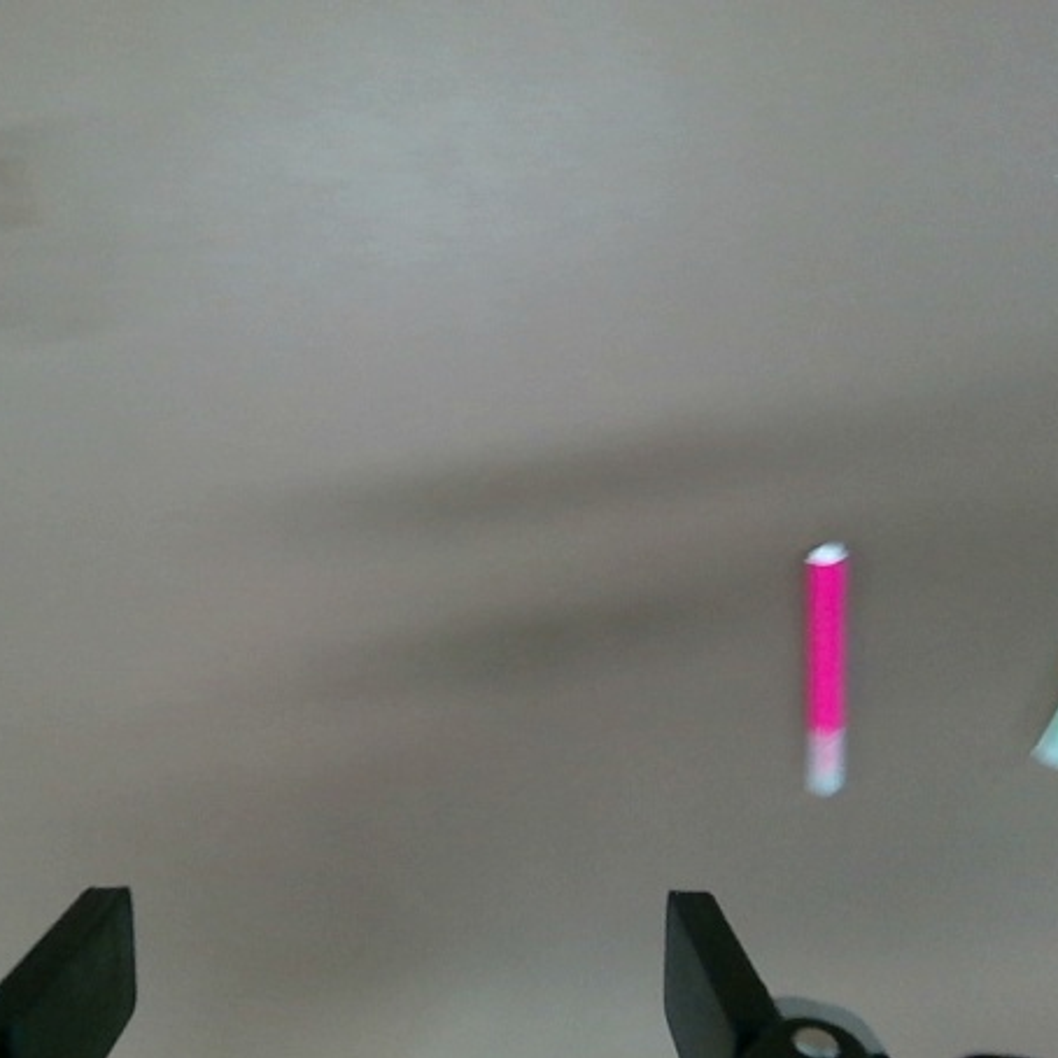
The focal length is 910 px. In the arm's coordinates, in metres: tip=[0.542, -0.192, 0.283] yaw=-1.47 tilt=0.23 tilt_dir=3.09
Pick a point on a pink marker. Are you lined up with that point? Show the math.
Pink marker: pixel (828, 565)
Spot straight below the gripper: (456, 516)
Offset right in the picture: about 0.180 m
Offset up in the picture: about -0.026 m
Picture right, in the arm's axes = (cos(yaw), sin(yaw)) = (cos(-1.47), sin(-1.47)) = (0.101, -0.995)
Picture up, in the arm's axes = (-sin(yaw), cos(yaw)) = (0.995, 0.101)
Move = offset right * picture right + offset up * picture up = 0.180 * (0.101, -0.995) + (-0.026) * (0.995, 0.101) = (-0.008, -0.182) m
Target = tip + move = (0.542, -0.192) + (-0.008, -0.182) = (0.534, -0.374) m
Length of the move = sqrt((-0.008)^2 + (-0.182)^2) = 0.182 m
Lined up (within 0.02 m)? 0.182 >= 0.02, so no
